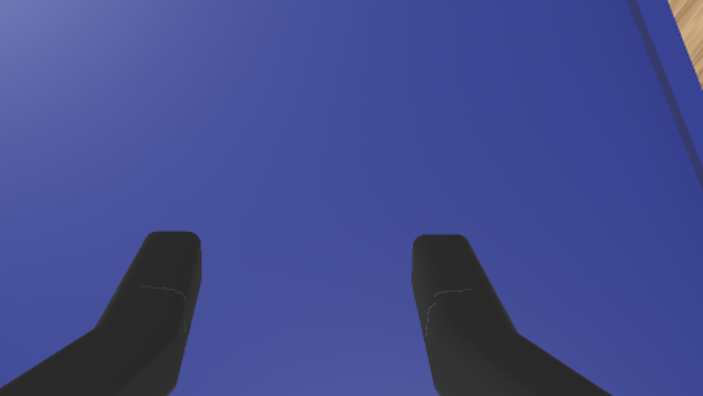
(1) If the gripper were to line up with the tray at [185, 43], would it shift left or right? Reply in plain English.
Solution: From the hand's current position, the tray is to the left.
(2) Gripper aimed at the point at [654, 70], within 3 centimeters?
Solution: no
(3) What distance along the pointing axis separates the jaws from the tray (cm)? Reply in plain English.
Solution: The approach depth from the fingertips to the tray is about 9.4 centimeters.
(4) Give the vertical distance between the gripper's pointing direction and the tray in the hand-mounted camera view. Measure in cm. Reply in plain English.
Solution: The vertical component of the tray's offset from the gripper axis, in the wrist image, is 1.3 centimeters up.
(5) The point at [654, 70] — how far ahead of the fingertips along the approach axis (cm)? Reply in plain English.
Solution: Moving straight along its axis, the tool tip reaches the level of the point at [654, 70] after 9.5 centimeters.
